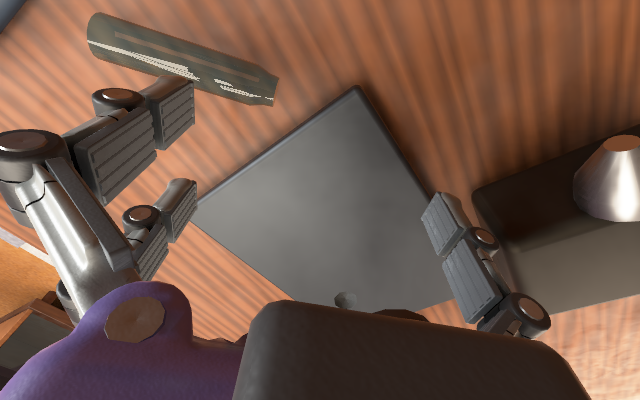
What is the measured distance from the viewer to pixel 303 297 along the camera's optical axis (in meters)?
0.273

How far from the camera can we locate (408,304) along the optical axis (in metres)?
0.275

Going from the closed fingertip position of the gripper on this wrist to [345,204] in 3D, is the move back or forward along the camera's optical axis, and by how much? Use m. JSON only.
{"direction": "forward", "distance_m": 0.049}

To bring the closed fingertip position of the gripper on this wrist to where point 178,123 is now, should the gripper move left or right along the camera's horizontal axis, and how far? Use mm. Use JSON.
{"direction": "left", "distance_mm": 57}

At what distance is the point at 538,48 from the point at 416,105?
2.58 inches

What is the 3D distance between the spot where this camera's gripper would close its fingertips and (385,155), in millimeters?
52

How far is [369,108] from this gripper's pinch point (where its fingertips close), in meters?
0.051

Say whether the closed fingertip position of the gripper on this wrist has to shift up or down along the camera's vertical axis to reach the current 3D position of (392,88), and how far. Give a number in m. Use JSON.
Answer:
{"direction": "up", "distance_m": 0.054}

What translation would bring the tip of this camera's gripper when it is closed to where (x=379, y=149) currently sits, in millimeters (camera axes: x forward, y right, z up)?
(22, 38, 20)

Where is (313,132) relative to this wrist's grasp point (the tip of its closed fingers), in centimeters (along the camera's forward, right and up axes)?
(1.6, -0.3, 3.0)

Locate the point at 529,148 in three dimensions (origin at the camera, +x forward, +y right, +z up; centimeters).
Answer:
(18.5, 13.7, 3.4)

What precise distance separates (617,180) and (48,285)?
2416 mm

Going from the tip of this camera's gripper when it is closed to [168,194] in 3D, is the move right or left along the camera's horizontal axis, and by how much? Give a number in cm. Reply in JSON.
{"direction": "left", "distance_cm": 7.5}

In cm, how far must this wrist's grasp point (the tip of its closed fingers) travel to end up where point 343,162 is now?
3.5

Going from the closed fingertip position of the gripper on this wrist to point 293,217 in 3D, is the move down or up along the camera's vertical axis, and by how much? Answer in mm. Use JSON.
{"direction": "down", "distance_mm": 24}

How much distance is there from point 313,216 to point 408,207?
0.226 ft

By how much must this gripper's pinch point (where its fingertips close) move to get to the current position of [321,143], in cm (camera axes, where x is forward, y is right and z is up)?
(2.1, 0.2, 2.4)

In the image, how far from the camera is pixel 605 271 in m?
0.166

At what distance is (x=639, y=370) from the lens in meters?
0.370

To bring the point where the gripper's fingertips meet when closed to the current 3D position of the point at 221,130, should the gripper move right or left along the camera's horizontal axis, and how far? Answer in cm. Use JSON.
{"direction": "left", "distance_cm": 6.3}
